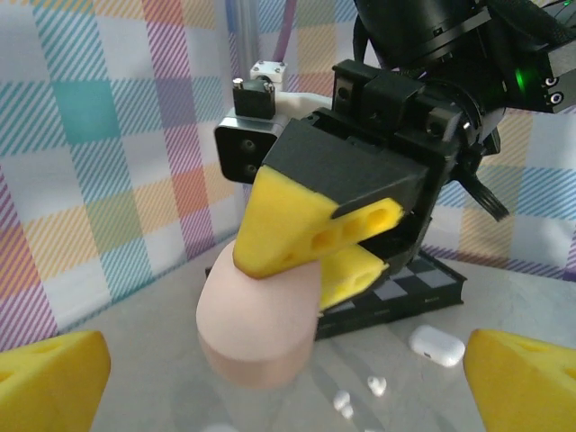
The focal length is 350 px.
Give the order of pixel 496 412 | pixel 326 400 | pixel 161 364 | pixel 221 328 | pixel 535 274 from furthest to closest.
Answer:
pixel 535 274
pixel 161 364
pixel 326 400
pixel 221 328
pixel 496 412

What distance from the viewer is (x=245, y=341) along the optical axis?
0.11 meters

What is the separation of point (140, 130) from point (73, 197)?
16.1 centimetres

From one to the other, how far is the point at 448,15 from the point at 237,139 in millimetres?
132

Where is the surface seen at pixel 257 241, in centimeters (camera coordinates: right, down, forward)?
(-0.9, 0.9, 12.4)

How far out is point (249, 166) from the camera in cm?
21.4

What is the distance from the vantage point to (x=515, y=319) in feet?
1.57

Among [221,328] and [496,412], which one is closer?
[496,412]

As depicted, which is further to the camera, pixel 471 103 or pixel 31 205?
pixel 31 205

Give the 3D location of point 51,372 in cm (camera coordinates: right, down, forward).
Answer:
(-4.7, 3.2, 7.2)

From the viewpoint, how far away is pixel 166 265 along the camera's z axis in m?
0.69

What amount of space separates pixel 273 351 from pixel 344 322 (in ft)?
1.24

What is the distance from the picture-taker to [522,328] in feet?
1.51

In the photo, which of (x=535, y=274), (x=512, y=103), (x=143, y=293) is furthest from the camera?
(x=535, y=274)

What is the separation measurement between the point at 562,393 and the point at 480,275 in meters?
0.60

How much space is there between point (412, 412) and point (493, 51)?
0.33 meters

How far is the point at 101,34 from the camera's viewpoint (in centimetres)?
52.4

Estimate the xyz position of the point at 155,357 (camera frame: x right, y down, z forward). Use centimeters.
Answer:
(-16.4, 18.0, 45.0)

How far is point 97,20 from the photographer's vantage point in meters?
0.52

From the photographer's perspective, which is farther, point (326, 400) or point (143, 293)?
point (143, 293)

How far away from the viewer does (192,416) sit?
0.36 m

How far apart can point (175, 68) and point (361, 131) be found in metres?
0.60

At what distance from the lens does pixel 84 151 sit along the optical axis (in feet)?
1.72
